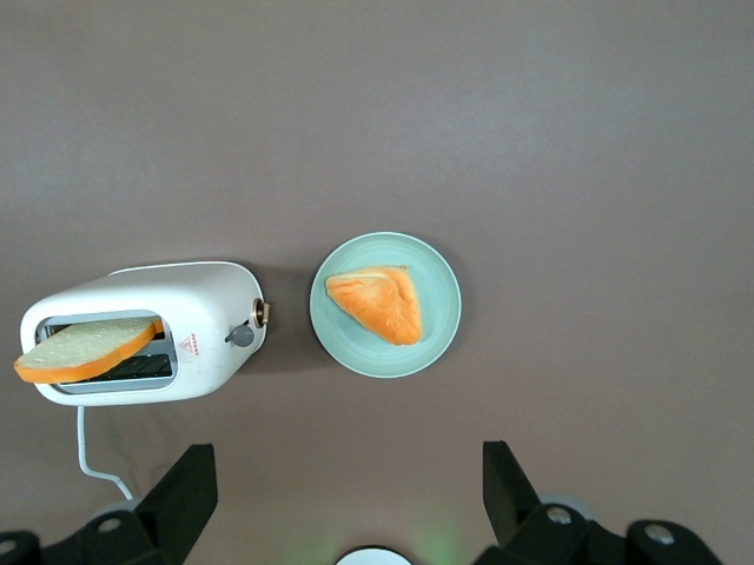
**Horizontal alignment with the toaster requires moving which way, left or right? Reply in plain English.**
Left!

